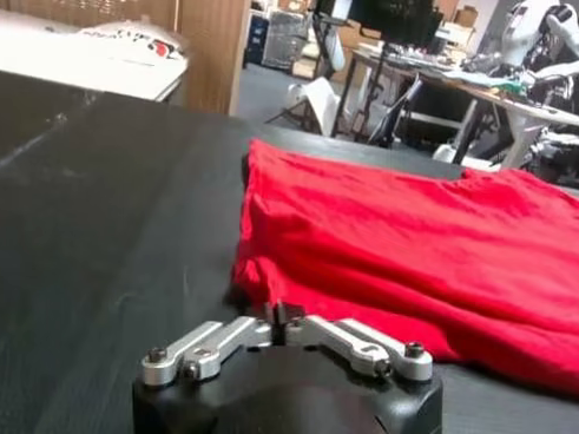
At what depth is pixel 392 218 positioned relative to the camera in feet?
1.249

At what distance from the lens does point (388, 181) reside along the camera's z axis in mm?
466

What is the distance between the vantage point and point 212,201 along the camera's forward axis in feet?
1.115

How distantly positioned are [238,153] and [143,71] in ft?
1.415

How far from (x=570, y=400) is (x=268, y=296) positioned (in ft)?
0.609

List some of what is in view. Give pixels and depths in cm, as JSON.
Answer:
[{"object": "red cloth", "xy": [412, 236], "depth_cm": 36.5}]

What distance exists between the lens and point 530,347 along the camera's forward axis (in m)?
0.239

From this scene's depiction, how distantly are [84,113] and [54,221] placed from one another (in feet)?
0.784

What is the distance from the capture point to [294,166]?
0.437m

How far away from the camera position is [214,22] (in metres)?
0.993

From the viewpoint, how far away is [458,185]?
0.493m

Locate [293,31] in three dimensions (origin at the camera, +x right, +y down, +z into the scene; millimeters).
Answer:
(46, -2724, 5700)

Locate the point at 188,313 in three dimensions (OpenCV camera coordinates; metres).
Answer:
(-0.058, 0.055, 0.218)

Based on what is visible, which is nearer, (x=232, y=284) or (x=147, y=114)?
(x=232, y=284)

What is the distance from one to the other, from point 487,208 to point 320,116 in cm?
278.9

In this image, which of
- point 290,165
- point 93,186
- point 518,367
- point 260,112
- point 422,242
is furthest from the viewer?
point 260,112

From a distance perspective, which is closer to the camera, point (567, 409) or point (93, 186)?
point (567, 409)

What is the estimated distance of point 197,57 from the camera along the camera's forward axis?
1.095 metres
